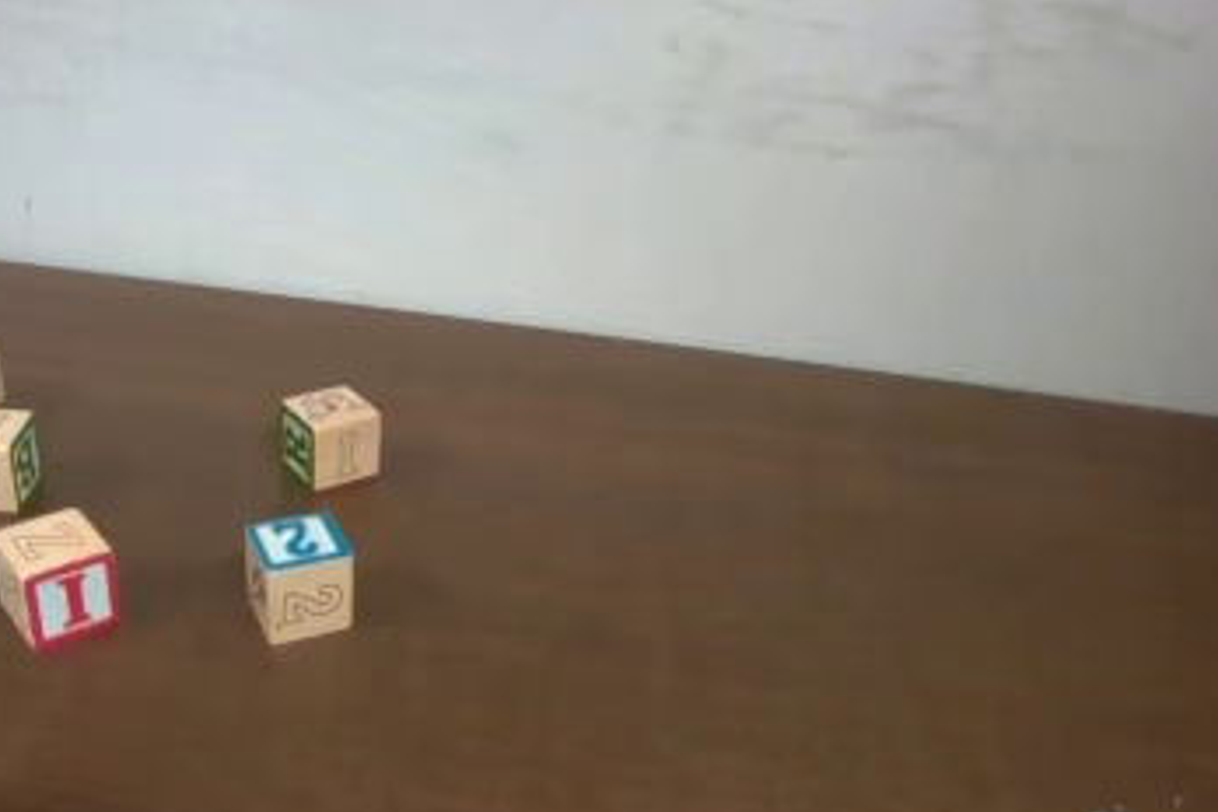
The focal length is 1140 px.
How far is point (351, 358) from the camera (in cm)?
58.6
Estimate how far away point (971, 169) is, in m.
0.570
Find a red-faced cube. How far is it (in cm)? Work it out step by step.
Pixel: (57, 568)
Edges: (38, 520), (78, 640)
Size in the image = sqrt((78 - 38)^2 + (640 - 520)^2) = 126 px
Physical size: about 4.2 cm
Distance from the camera = focal length * physical size / size in the image = 1140 * 4.2 / 126 = 38.0 cm
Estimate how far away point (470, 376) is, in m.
0.581
